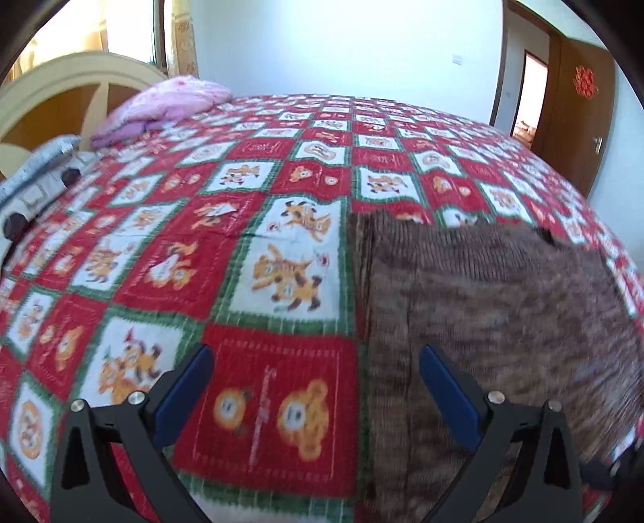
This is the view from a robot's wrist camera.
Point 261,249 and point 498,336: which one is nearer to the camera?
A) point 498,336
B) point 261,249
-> A)
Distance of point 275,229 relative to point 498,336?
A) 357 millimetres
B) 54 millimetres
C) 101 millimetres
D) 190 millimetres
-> D)
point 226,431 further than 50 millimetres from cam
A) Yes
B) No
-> A)
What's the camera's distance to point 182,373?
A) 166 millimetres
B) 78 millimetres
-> B)
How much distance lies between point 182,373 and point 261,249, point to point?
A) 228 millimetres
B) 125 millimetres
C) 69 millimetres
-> B)
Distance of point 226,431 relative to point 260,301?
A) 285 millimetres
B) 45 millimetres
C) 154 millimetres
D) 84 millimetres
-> D)
